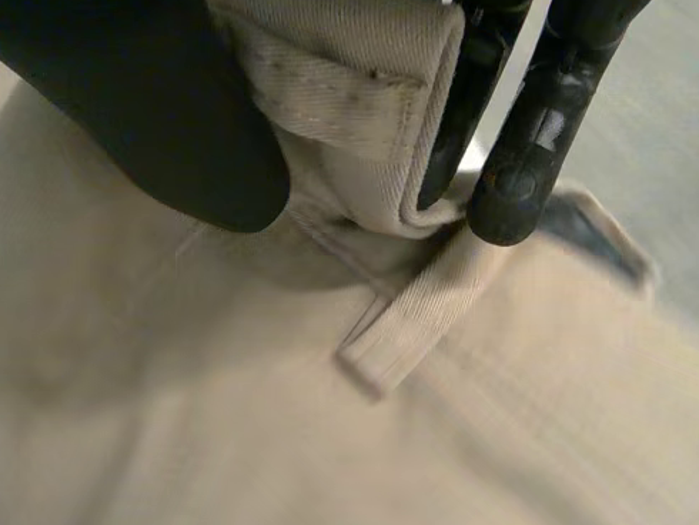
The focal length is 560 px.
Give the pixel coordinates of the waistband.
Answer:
[335,63]

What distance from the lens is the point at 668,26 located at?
604 millimetres

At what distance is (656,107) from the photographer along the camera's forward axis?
605 millimetres

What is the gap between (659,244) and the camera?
0.593 meters

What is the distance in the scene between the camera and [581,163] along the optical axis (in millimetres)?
652

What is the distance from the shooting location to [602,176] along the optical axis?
0.635 m

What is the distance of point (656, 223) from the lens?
1.956 ft

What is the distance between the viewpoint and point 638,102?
617 millimetres

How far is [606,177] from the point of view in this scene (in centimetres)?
63.2
